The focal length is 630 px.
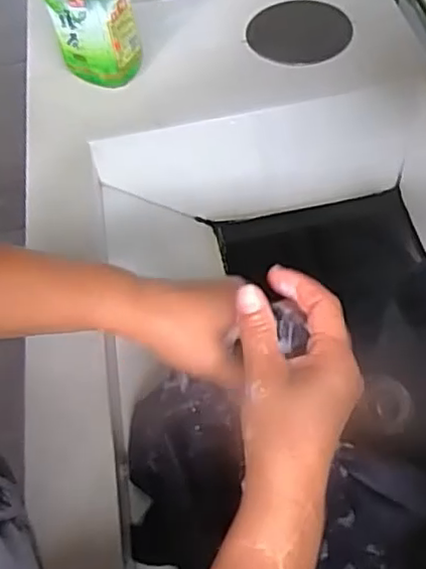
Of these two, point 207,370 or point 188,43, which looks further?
point 188,43

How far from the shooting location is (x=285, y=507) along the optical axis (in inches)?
13.71

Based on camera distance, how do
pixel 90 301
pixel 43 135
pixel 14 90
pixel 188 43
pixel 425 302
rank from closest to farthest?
pixel 90 301 → pixel 425 302 → pixel 43 135 → pixel 188 43 → pixel 14 90

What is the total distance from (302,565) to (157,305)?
0.576 feet

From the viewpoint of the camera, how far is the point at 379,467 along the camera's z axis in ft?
1.92

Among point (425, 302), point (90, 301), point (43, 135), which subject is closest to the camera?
point (90, 301)

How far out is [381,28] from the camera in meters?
0.82

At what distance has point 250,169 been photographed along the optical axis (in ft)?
2.68

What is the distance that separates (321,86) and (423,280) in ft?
1.31

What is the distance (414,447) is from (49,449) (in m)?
0.37

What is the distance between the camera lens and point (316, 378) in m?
0.37

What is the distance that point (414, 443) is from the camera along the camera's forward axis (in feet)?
2.19

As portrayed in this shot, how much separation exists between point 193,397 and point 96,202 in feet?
1.25

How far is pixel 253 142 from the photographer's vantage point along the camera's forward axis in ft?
2.63

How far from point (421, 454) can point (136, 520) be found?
0.30 meters

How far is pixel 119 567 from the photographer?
519mm

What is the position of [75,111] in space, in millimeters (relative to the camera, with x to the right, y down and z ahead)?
(-176, -221, 803)

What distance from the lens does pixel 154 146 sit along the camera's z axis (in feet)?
2.57

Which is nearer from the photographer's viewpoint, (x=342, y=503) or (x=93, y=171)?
(x=342, y=503)

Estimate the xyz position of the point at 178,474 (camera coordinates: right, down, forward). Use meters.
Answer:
(-0.028, 0.159, 0.535)

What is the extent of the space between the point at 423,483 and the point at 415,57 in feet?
1.66

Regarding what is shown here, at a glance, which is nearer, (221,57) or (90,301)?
(90,301)

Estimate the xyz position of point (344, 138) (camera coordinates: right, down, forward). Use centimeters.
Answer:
(17.0, -18.9, 81.0)
